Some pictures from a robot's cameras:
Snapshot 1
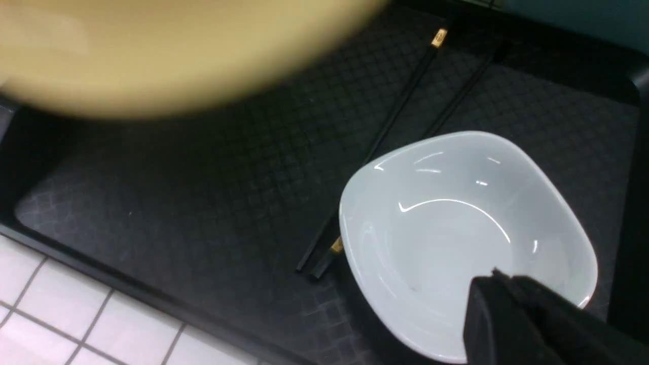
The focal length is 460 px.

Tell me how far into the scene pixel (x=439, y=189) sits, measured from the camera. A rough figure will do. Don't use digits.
Thirty centimetres.

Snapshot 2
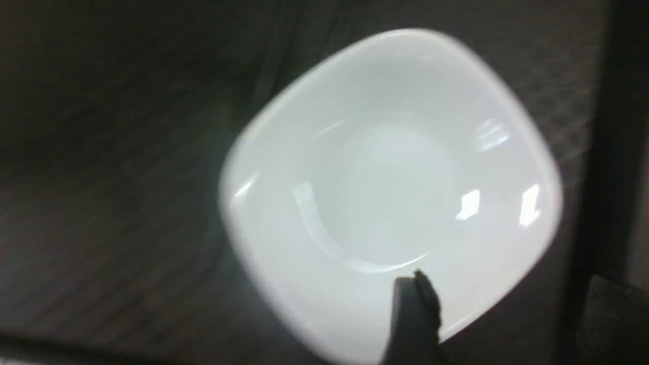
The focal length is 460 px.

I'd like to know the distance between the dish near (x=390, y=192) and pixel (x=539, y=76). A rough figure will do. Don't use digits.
Ten centimetres.

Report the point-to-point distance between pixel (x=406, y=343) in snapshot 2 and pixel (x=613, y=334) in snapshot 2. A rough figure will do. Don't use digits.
Five centimetres.

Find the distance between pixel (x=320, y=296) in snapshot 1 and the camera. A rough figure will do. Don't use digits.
Twenty-seven centimetres.

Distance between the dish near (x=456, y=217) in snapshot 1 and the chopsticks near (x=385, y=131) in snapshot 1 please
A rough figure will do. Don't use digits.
Eight centimetres.

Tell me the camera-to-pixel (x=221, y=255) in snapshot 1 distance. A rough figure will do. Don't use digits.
Twenty-nine centimetres.

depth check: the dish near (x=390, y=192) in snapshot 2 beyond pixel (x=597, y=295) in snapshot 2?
Yes.

